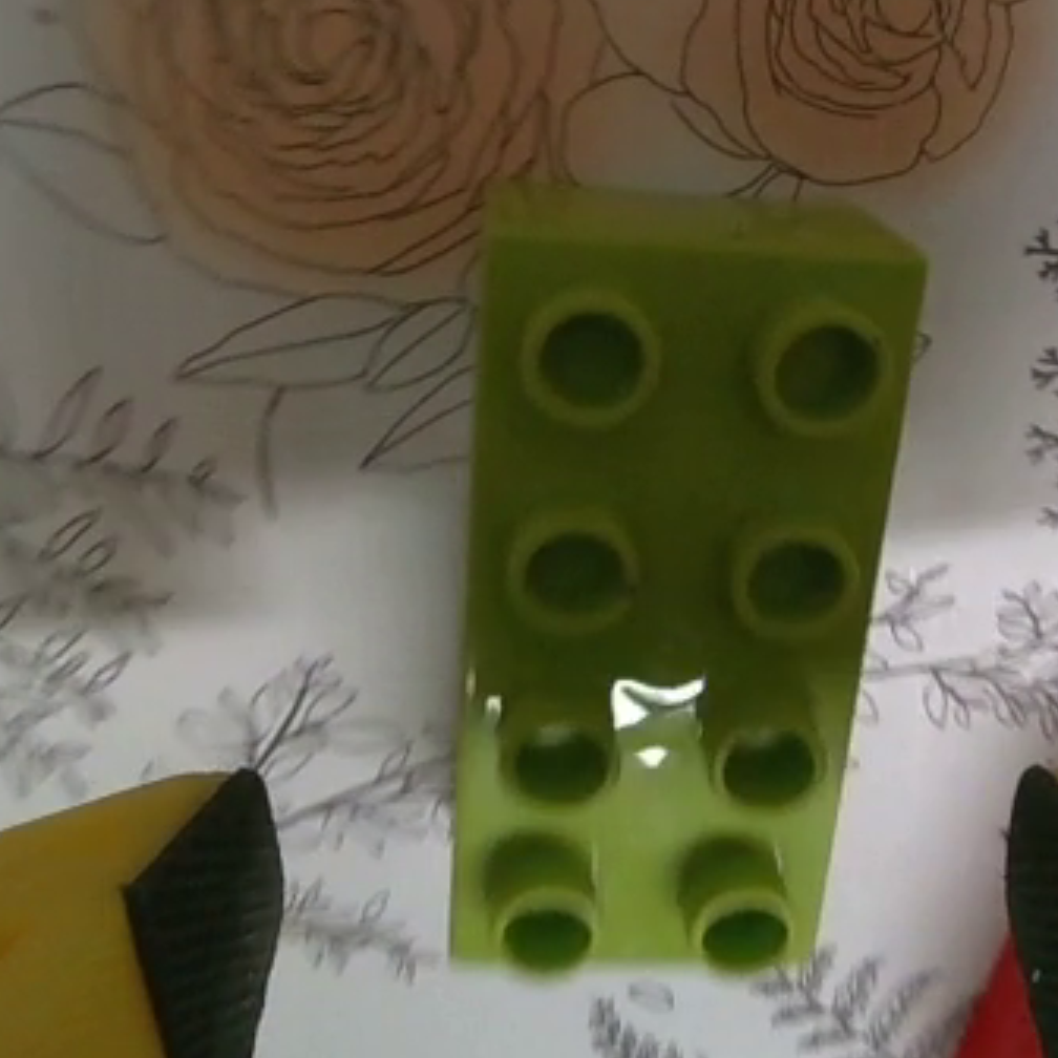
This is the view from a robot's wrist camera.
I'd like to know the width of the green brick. Approximately 29 mm.
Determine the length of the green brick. I'd put the green brick at 63 mm.
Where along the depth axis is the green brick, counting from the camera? About 85 mm.
